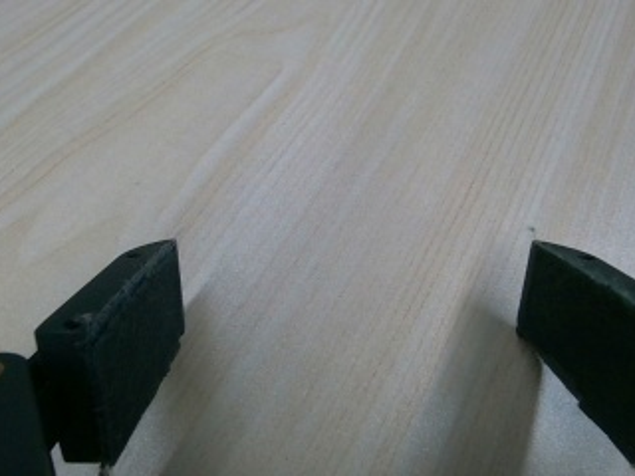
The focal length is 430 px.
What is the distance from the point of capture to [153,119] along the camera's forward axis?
0.437 ft

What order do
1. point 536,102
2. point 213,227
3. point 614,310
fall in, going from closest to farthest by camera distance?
point 614,310, point 213,227, point 536,102

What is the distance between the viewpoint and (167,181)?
12.2 cm

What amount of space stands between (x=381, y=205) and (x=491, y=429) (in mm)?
60

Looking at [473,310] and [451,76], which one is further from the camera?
[451,76]

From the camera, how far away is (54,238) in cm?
11.3

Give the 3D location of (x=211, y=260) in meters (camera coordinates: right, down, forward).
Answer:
(-0.027, 0.006, 0.111)

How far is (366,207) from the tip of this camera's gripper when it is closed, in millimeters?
18

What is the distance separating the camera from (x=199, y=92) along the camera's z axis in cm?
13.9

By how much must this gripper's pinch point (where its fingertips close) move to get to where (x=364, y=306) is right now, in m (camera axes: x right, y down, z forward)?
(0.003, 0.009, -0.008)

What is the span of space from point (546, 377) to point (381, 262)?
46mm

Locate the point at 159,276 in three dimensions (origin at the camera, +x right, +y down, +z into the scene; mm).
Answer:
(-29, 7, 78)

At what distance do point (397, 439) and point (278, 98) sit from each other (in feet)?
0.340

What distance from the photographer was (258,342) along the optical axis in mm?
101

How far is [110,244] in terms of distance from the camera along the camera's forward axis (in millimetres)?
113

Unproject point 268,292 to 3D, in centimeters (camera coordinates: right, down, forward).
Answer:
(-1.2, 1.4, 10.7)

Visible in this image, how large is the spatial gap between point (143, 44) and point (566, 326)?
15.3cm

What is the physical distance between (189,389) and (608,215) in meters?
0.119

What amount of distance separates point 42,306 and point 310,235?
0.069 m

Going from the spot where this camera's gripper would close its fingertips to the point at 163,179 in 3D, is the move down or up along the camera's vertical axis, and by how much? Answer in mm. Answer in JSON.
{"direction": "up", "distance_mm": 24}

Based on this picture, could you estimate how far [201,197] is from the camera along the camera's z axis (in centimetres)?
12.0

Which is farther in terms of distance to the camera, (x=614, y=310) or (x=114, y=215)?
(x=114, y=215)

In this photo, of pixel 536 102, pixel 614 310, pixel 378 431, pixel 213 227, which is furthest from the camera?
pixel 536 102

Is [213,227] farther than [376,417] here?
Yes

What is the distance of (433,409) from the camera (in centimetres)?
9.5

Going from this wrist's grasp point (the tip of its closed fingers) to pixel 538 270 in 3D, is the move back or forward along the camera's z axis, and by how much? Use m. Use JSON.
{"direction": "back", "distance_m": 0.029}

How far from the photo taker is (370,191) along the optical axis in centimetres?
12.2
